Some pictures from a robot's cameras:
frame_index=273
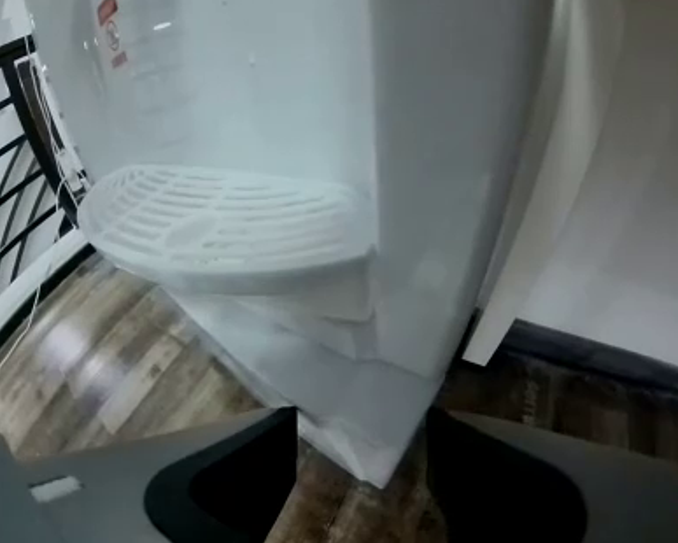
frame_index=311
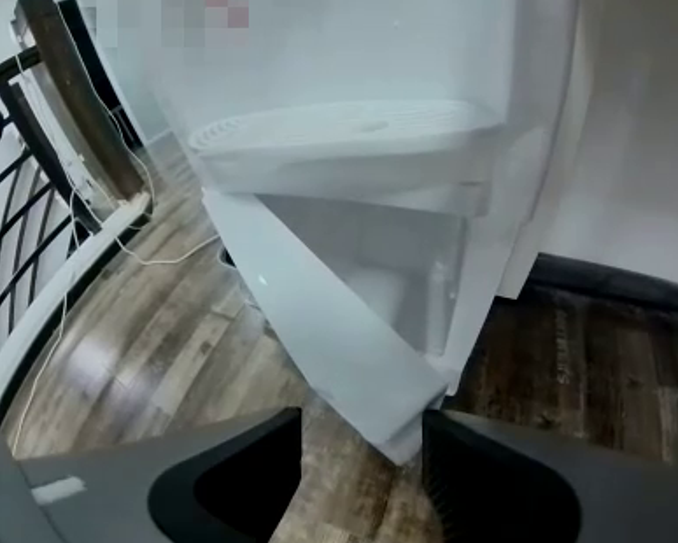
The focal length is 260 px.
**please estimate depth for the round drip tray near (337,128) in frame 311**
13.1 cm

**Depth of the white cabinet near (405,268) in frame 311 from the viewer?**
51.5 cm

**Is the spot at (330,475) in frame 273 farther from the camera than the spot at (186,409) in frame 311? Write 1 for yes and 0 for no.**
0

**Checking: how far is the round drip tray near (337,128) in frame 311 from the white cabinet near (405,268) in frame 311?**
41.3 cm

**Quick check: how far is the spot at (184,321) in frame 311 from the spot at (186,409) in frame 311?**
25.3 cm

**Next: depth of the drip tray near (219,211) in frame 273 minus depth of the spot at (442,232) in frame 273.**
4.4 cm

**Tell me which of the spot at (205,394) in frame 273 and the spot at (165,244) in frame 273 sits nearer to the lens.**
The spot at (165,244) in frame 273

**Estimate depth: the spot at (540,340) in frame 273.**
42.5 cm

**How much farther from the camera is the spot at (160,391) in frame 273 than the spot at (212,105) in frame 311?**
29.8 cm

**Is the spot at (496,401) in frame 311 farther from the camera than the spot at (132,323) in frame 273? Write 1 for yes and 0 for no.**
0

